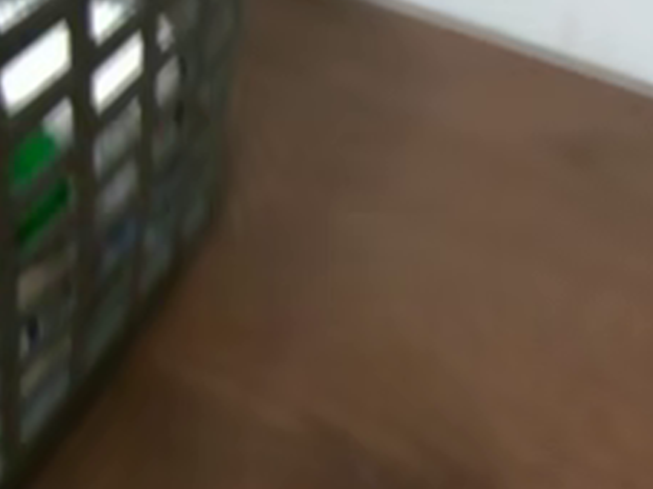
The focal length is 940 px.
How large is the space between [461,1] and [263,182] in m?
0.221

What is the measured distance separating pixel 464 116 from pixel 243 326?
21.2 centimetres

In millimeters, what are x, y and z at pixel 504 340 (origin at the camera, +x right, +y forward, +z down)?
(86, 441, 46)

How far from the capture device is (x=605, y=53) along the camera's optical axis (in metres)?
0.612

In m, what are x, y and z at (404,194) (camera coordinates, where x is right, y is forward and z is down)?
(0.044, 0.511, -0.027)

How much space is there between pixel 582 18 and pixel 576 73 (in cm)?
3.6

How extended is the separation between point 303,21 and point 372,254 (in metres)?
0.213

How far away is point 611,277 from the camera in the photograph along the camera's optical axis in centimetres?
47.8

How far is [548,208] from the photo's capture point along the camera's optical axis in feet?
1.682

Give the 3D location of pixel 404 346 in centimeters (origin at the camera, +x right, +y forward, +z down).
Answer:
(3.7, 43.3, 4.7)

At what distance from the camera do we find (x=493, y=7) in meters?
0.626

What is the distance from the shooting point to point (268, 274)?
46.0 centimetres

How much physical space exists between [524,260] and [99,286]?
21.4cm

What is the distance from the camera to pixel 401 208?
1.651 ft

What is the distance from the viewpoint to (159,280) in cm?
43.0

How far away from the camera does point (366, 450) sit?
39.1 cm

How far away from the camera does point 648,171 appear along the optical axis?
0.548 m
